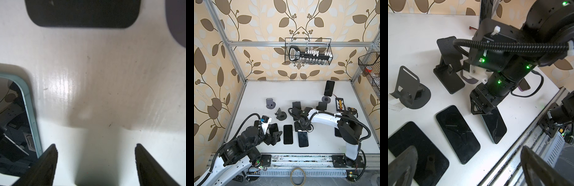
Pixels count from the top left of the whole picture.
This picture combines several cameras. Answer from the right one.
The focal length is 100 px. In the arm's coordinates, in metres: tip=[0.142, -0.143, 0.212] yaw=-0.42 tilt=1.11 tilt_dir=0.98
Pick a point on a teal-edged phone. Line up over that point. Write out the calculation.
Teal-edged phone: pixel (495, 125)
Where the gripper would land: (441, 164)
Error right in the picture ≈ 0.154 m
Error up in the picture ≈ 0.097 m
Picture right, in the arm's axes = (cos(yaw), sin(yaw)) = (cos(-0.42), sin(-0.42)) = (0.913, -0.408)
Picture up, in the arm's axes = (-sin(yaw), cos(yaw)) = (0.408, 0.913)
Move = error right × picture right + error up × picture up = 0.154 × (0.913, -0.408) + 0.097 × (0.408, 0.913) = (0.180, 0.026) m
New position = tip + move = (0.142, -0.143) + (0.180, 0.026) = (0.322, -0.117) m
Distance to move = √(0.180² + 0.026²) = 0.182 m
Lined up to begin with (within 0.02 m)? 0.182 ≥ 0.02, so no
